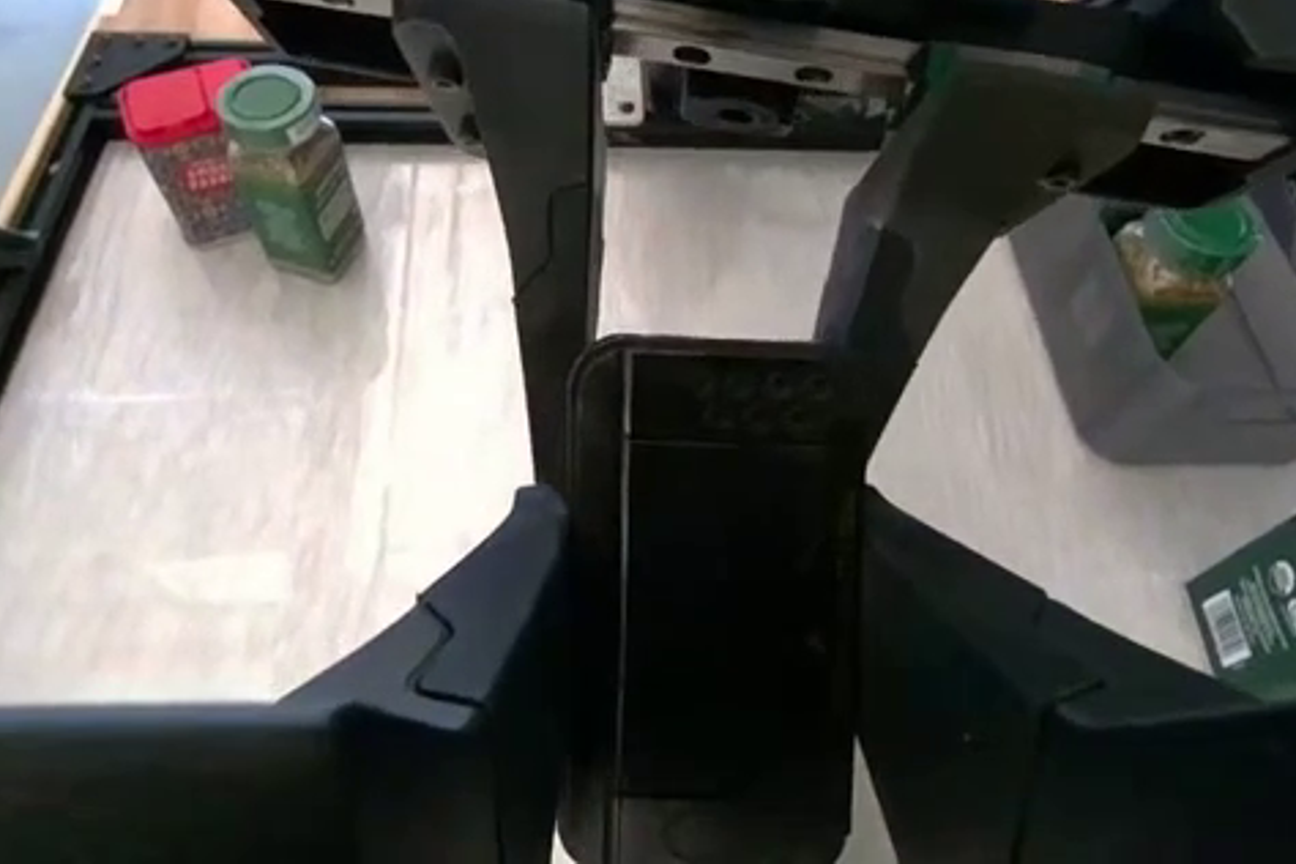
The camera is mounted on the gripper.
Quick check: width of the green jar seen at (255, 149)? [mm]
53 millimeters.

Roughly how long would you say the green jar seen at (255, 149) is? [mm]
111 millimeters.

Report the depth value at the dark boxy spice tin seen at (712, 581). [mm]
90 millimeters.

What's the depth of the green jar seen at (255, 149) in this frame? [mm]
402 millimeters.

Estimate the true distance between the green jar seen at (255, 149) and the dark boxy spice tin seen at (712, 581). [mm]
379 millimeters.

